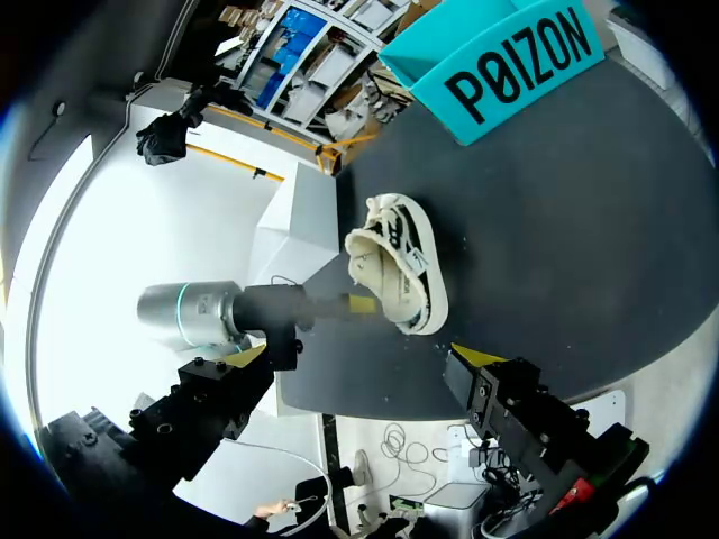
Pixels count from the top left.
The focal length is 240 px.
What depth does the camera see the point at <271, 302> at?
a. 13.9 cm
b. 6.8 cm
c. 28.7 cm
c
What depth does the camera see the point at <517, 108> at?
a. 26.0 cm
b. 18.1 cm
a
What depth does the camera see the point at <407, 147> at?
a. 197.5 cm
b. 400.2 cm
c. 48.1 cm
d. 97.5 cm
c
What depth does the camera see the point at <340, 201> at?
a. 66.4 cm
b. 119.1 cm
a
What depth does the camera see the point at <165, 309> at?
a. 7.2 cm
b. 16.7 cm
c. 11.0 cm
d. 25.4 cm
d
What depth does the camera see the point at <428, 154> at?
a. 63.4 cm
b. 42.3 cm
b
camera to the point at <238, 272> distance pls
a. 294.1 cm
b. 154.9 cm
b
